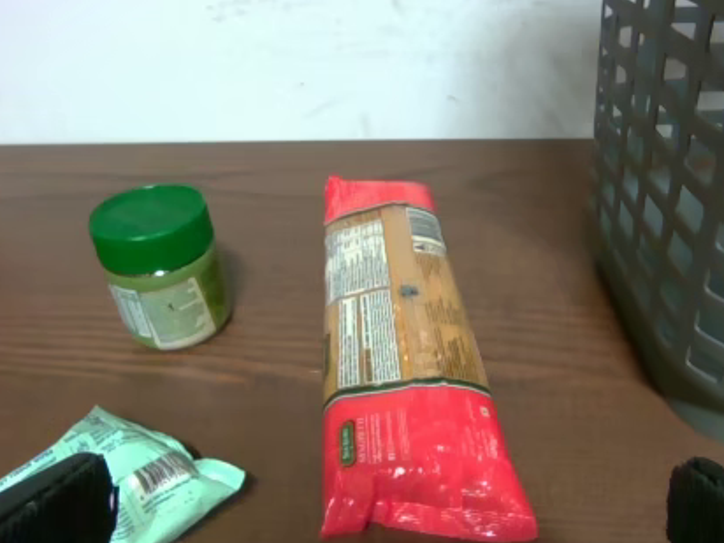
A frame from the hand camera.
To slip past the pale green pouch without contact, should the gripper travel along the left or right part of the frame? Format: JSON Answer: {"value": "right"}
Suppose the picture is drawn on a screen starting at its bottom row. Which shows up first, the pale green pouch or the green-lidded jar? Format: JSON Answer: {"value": "the pale green pouch"}
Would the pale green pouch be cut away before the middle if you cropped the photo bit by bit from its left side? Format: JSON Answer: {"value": "yes"}
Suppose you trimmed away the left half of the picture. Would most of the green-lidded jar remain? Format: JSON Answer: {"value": "no"}
